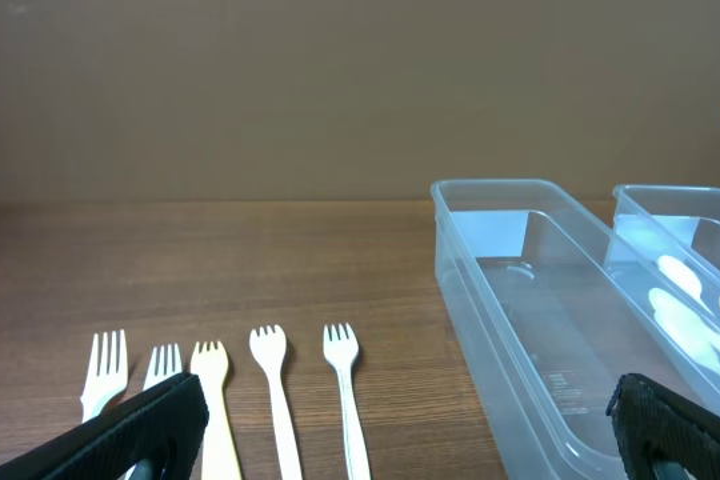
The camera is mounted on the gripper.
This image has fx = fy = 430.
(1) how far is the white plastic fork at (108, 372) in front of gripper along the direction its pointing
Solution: about 17.8 centimeters
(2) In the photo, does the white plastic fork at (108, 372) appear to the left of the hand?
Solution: yep
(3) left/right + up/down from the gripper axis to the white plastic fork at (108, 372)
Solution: 23.2 centimeters left, 16.1 centimeters down
